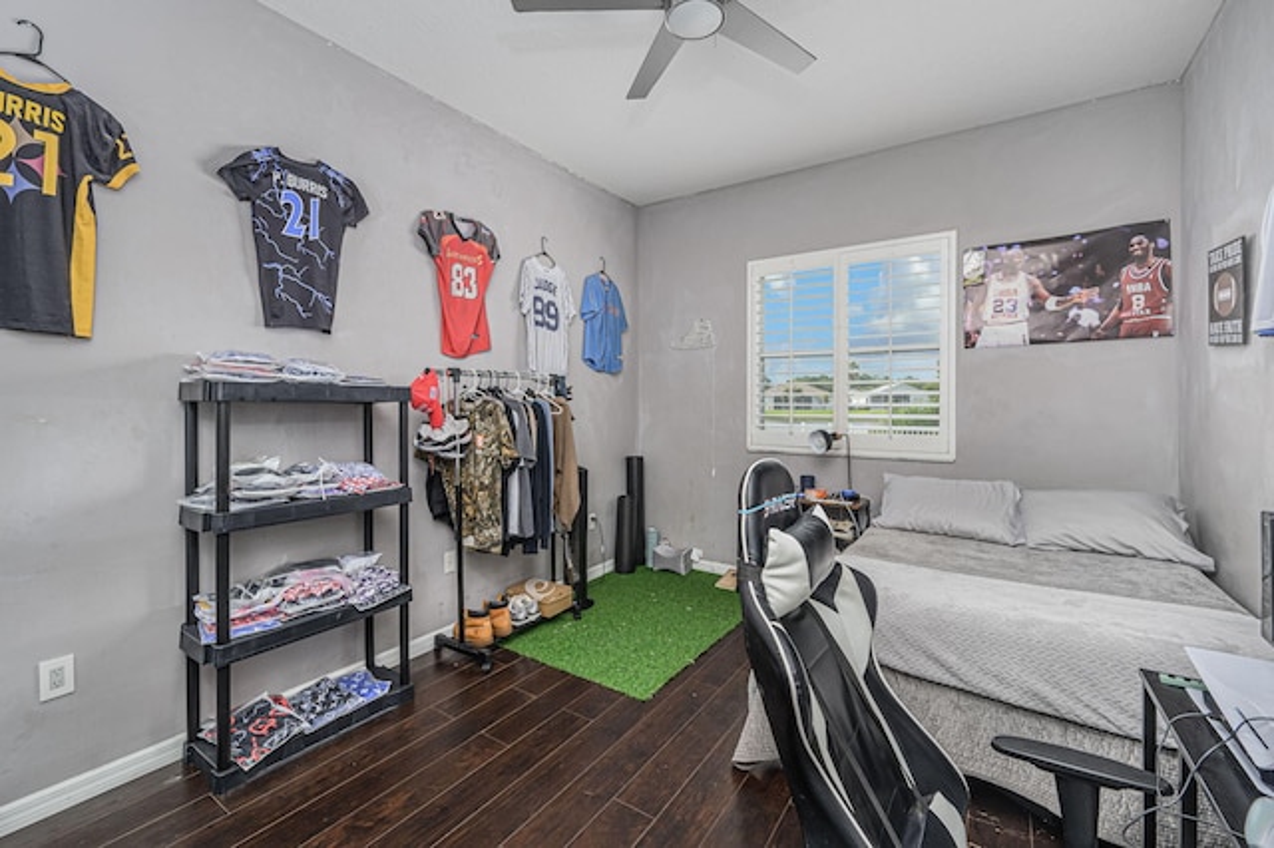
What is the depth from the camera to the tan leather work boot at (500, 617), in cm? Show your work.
Edge pixels: (496, 600), (505, 638)
Physical size across the view: about 22.0 cm
Apparent size = sqrt((505 - 496)^2 + (638 - 600)^2) = 39 px
Focal length: about 560 px
Depth = focal length * physical size / apparent size = 560 * 22.0 / 39 = 315.9 cm
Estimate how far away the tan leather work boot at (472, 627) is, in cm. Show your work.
Edge pixels: (452, 631), (493, 631)
Physical size across the view: about 21.9 cm
Apparent size = 493 - 452 = 41 px
Depth = focal length * physical size / apparent size = 560 * 21.9 / 41 = 299.1 cm
